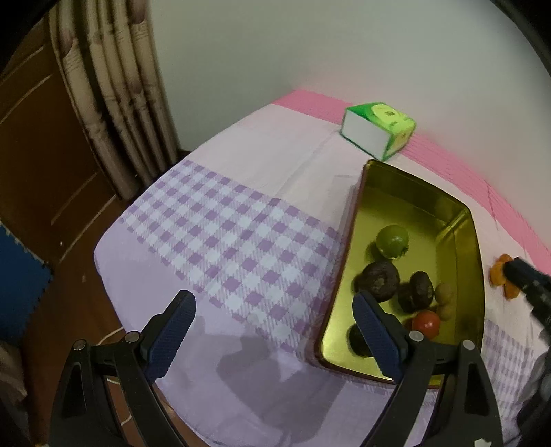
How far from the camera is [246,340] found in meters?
0.166

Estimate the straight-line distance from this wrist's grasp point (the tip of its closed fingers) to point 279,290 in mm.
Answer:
63

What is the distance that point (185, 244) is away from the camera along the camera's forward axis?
8.51 inches

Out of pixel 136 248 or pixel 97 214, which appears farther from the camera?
pixel 97 214

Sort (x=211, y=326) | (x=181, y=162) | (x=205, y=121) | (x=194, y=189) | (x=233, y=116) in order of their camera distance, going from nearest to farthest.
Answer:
(x=211, y=326) → (x=194, y=189) → (x=181, y=162) → (x=233, y=116) → (x=205, y=121)

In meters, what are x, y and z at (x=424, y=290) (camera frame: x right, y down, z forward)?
(0.143, 0.054, 0.162)

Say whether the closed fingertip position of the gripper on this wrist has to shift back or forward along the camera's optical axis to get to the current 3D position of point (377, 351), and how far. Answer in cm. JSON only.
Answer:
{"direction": "back", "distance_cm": 5.7}

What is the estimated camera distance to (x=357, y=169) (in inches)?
11.51

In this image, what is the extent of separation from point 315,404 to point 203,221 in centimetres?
21.9

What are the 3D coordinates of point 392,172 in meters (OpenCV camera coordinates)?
(0.149, -0.078, 0.232)

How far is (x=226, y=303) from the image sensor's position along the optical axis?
18.4 cm

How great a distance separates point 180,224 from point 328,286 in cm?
17.4

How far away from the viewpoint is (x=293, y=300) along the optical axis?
18.6 cm

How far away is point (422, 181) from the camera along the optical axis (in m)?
0.219

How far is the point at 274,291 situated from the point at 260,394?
0.095 meters

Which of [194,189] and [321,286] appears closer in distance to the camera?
[321,286]

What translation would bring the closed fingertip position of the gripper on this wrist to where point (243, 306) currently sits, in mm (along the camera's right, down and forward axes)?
(-27, 30, 52)

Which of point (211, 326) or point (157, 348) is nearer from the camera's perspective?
point (157, 348)

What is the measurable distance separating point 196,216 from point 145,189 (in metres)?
0.936

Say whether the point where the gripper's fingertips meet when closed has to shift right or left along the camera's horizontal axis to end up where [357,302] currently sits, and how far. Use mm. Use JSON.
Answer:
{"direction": "right", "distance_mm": 43}

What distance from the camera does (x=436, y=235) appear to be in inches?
9.04

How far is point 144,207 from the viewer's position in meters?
0.242

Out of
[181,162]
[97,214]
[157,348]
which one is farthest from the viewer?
[97,214]

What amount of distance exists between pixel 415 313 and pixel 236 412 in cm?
19.6

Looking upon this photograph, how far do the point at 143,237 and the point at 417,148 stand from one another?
1.703 ft

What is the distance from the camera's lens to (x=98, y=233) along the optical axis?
2.725 feet

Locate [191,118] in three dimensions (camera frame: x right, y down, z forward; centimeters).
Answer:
(-36.3, -50.8, 78.6)
